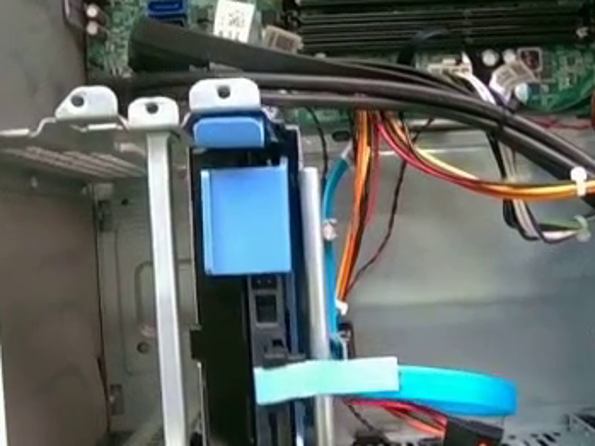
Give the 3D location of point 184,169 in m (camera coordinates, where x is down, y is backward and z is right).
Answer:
(-0.014, -0.178, -0.029)

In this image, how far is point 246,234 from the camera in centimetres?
16.9

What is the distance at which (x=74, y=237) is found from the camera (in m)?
0.290

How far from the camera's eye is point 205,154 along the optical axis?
17.3 cm

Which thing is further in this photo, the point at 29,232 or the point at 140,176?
the point at 140,176

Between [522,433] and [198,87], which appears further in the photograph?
[522,433]

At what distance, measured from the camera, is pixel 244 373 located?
17.3 centimetres

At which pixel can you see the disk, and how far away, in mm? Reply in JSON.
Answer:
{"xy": [231, 395], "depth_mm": 173}

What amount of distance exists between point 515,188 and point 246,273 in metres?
0.109

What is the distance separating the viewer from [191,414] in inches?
6.92

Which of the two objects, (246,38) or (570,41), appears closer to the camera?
(246,38)

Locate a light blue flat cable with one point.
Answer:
(437, 390)

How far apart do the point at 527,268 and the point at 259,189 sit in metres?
0.201

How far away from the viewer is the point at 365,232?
0.328 m

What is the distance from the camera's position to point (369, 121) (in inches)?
10.04

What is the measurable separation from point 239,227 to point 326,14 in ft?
0.552

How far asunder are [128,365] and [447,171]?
181 millimetres

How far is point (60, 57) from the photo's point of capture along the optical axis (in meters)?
0.281

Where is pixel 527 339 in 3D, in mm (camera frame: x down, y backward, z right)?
(57, -325, 113)
